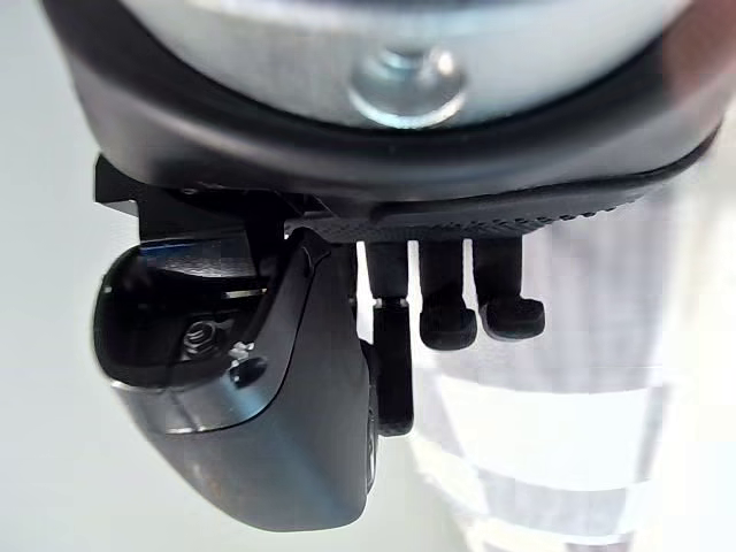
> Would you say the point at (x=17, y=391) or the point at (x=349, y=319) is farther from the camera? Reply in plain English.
The point at (x=17, y=391) lies farther out.
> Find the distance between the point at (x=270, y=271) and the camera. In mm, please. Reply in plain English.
Approximately 70 millimetres.
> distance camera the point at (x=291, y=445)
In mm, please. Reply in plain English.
Its depth is about 70 millimetres.
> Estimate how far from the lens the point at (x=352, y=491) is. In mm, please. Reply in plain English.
I'd estimate 93 millimetres.
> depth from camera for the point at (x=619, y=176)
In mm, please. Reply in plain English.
It's 61 millimetres away.
